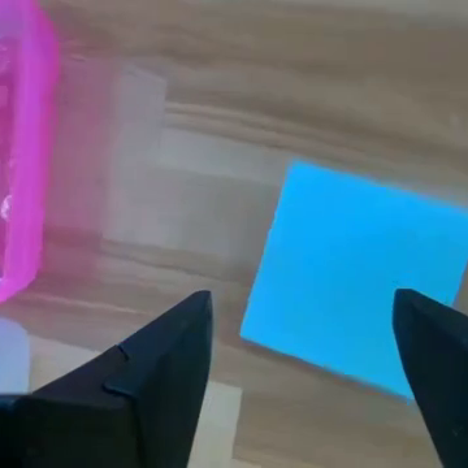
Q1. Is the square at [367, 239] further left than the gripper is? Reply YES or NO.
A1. NO

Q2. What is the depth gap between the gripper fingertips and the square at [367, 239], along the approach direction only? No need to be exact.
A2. Looks like 6 centimeters.

